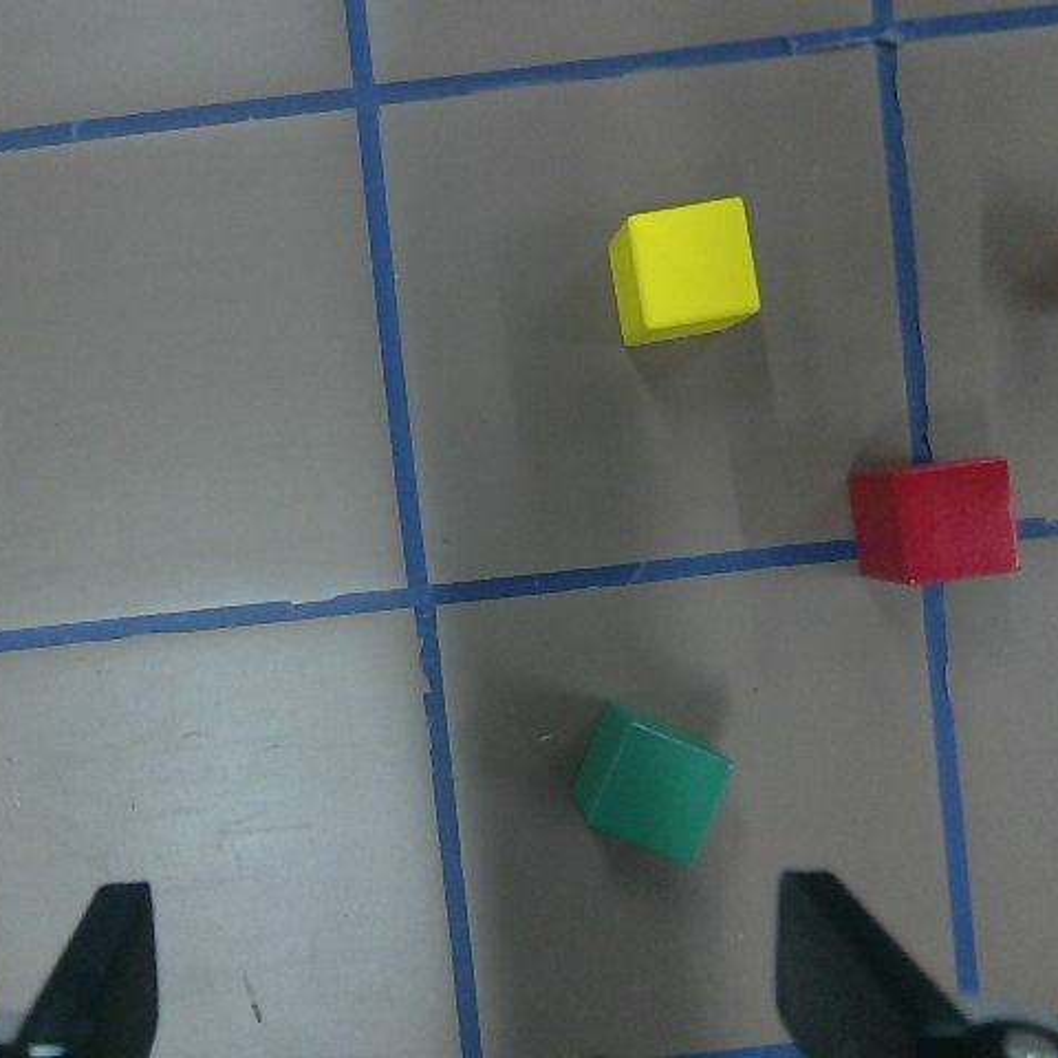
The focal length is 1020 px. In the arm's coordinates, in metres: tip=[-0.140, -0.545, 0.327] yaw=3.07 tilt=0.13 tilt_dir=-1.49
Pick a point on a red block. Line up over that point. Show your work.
Red block: at (933, 523)
Going straight down, the gripper lands at: (425, 664)
Gap right in the picture ≈ 0.214 m
Gap up in the picture ≈ 0.060 m
Picture right, in the arm's axes = (cos(yaw), sin(yaw)) = (cos(3.07), sin(3.07)) = (-0.997, 0.072)
Picture up, in the arm's axes = (-sin(yaw), cos(yaw)) = (-0.072, -0.997)
Move = gap right · picture right + gap up · picture up = 0.214 · (-0.997, 0.072) + 0.060 · (-0.072, -0.997) = (-0.218, -0.044) m
Target = tip + move = (-0.140, -0.545) + (-0.218, -0.044) = (-0.358, -0.589) m
Distance to move = √((-0.218)² + (-0.044)²) = 0.222 m
Lined up already (within 0.02 m)? 0.222 ≥ 0.02, so no
